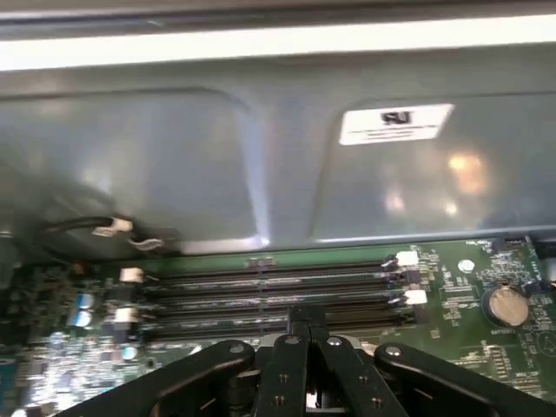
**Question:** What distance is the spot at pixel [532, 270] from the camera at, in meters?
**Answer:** Roughly 0.195 meters.

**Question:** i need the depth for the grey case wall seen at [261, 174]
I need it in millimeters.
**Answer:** The grey case wall seen at [261, 174] sits about 124 millimeters away.

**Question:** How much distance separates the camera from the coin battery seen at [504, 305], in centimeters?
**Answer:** Depth: 18.2 centimeters.

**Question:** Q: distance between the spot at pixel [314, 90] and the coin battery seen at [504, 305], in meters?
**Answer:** I get 0.168 meters.

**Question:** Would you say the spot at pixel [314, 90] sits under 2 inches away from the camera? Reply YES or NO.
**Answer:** NO

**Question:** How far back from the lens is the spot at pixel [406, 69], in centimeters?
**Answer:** 8.0 centimeters.

